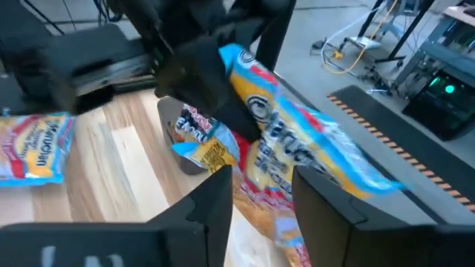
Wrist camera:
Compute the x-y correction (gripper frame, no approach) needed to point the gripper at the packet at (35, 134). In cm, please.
34 centimeters to the left; 8 centimeters down
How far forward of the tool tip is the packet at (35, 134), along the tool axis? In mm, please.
264 millimeters
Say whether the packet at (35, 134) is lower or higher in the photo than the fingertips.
higher
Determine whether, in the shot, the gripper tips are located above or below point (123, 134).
below
